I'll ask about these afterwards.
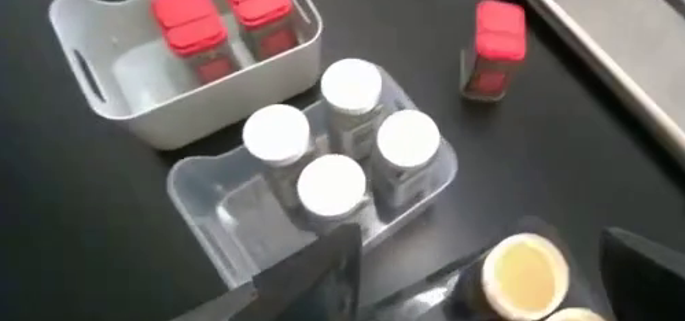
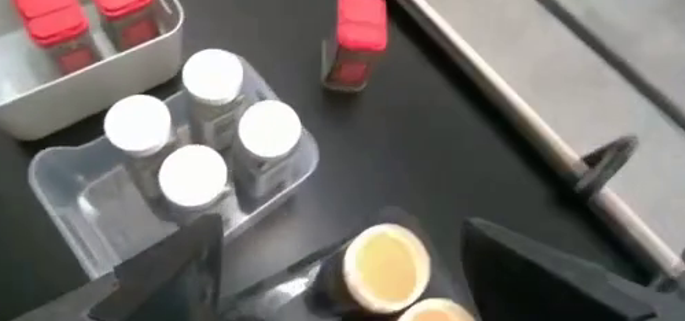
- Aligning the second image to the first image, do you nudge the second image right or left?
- right
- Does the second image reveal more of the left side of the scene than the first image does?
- no
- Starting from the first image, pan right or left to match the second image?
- right
